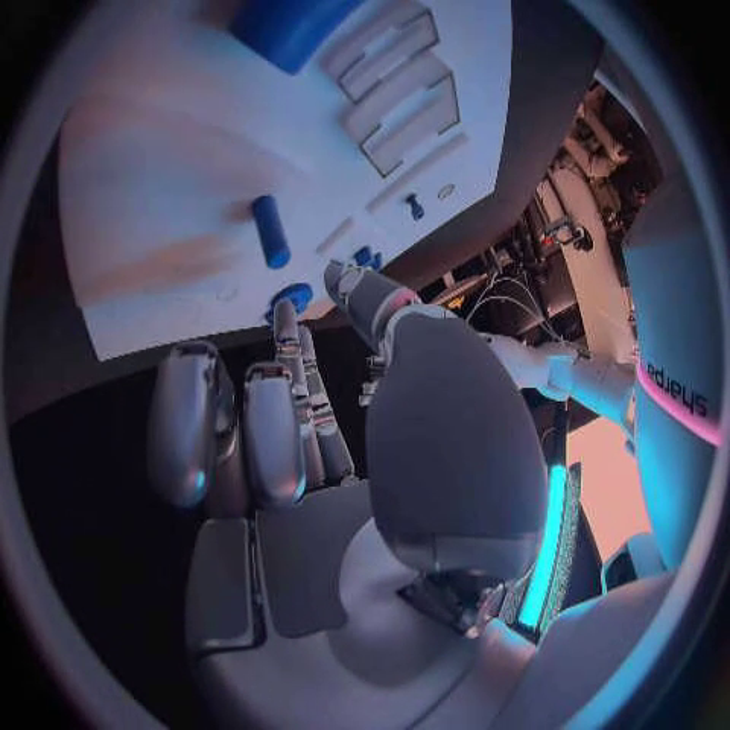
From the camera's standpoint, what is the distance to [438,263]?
507mm

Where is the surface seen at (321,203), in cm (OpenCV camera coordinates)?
(-3.2, -10.8, 15.0)

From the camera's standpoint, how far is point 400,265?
0.390 m

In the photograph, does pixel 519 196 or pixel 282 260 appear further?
pixel 519 196

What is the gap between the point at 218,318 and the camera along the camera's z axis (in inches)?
8.51

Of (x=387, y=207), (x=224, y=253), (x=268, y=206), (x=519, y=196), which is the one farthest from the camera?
(x=519, y=196)

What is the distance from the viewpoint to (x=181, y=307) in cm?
15.7

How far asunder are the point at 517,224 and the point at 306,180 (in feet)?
2.214

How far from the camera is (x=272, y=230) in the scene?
0.105 metres

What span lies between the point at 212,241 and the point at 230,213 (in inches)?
1.00

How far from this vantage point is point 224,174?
0.274 feet

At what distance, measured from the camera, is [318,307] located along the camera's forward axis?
15.37 inches

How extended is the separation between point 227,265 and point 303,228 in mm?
74

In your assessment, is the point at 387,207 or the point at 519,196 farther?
the point at 519,196

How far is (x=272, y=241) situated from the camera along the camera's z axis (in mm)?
104

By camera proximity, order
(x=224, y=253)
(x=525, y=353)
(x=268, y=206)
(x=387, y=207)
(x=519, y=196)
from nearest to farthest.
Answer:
1. (x=268, y=206)
2. (x=224, y=253)
3. (x=387, y=207)
4. (x=519, y=196)
5. (x=525, y=353)

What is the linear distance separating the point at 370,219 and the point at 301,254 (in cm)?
7.9

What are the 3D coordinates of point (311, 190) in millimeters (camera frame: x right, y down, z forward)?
(-37, -106, 132)

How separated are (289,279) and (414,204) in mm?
160

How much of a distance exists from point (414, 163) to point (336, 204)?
0.075 meters

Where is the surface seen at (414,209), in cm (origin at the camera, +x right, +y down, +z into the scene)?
(5.6, -12.7, 18.3)

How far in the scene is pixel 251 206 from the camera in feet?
0.380

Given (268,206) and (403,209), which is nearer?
(268,206)
